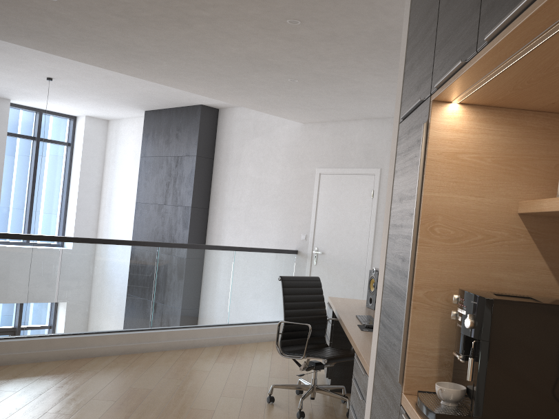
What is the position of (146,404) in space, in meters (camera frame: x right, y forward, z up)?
(-0.96, 4.43, -1.42)

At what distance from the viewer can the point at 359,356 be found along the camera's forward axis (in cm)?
331

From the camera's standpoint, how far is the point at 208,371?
18.2 feet

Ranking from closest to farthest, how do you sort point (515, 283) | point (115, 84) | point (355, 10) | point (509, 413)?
1. point (509, 413)
2. point (515, 283)
3. point (355, 10)
4. point (115, 84)

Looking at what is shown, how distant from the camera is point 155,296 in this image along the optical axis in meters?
6.24

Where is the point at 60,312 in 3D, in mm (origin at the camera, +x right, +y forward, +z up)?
(-1978, 5545, -933)

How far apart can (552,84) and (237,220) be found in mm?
6895

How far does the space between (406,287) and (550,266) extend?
50cm

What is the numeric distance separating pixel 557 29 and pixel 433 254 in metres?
0.96

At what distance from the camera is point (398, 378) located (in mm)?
2125

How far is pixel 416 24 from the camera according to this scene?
102 inches

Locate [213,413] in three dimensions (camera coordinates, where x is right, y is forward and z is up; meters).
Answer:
(-0.47, 4.37, -1.46)

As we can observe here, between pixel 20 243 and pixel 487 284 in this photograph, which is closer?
pixel 487 284

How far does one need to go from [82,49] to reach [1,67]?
3.08m

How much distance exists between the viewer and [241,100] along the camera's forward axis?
669cm

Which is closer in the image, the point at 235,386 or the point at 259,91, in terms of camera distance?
the point at 235,386

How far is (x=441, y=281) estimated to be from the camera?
2100mm

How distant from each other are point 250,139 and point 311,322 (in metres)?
4.09

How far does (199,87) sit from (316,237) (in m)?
2.34

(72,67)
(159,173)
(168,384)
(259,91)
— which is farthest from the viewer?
(159,173)

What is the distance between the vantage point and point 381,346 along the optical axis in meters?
2.61

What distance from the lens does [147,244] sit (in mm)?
6117

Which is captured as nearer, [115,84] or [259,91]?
[259,91]
